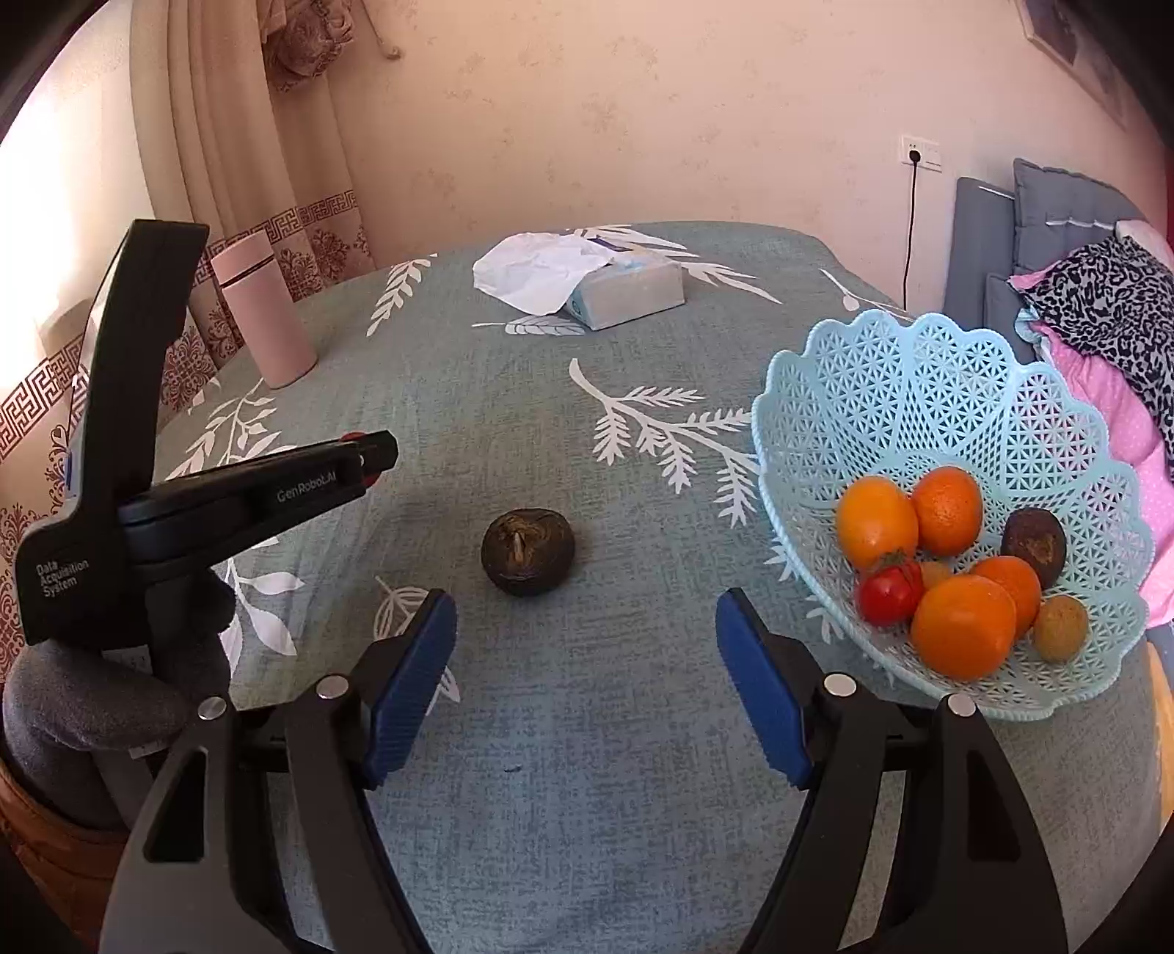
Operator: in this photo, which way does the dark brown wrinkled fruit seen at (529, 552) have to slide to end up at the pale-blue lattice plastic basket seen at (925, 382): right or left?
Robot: right
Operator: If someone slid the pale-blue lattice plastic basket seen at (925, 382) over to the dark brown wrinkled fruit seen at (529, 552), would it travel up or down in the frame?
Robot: down
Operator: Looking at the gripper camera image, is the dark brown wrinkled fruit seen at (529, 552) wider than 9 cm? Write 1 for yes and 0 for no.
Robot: 0
